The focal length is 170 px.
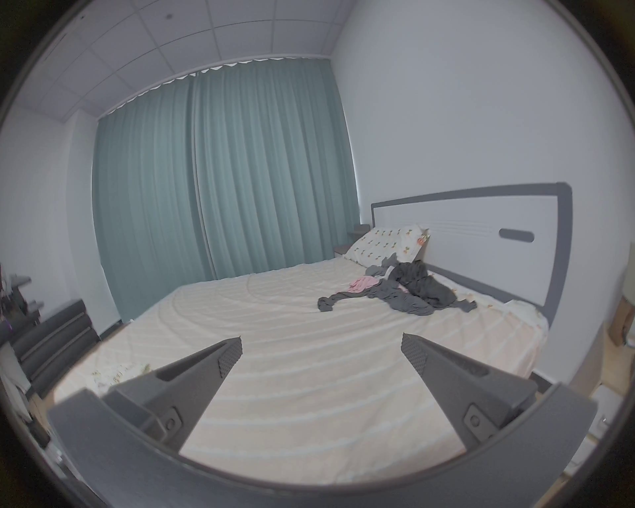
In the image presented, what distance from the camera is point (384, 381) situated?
0.344 m

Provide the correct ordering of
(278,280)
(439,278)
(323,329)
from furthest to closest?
(278,280)
(439,278)
(323,329)

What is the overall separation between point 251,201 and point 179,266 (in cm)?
105.7

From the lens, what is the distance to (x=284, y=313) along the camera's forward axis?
754 millimetres

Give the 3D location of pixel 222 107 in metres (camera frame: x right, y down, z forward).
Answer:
(-1.018, -1.573, 1.337)

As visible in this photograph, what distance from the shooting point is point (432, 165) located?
0.788 metres

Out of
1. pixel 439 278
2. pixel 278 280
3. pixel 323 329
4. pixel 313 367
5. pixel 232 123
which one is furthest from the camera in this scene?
pixel 232 123

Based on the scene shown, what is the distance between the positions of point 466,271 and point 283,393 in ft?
3.044

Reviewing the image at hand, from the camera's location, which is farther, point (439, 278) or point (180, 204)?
point (180, 204)

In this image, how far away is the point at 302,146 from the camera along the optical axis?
1.619 m

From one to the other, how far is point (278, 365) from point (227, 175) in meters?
1.736

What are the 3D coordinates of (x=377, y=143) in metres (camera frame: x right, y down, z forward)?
(0.517, -0.945, 1.253)

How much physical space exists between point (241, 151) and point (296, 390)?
1.923 meters

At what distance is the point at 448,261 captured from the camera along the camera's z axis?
31.55 inches

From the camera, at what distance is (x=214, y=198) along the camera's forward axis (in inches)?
59.92

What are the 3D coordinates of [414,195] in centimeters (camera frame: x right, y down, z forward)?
(64.2, -39.0, 100.6)

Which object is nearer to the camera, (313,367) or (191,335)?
(313,367)

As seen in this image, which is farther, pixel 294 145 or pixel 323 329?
pixel 294 145

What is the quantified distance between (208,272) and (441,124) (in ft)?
7.293

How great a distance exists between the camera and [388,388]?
32.3 centimetres

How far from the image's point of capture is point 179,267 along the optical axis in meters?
1.534

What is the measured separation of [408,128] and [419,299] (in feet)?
3.433

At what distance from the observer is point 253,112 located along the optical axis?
1.434m
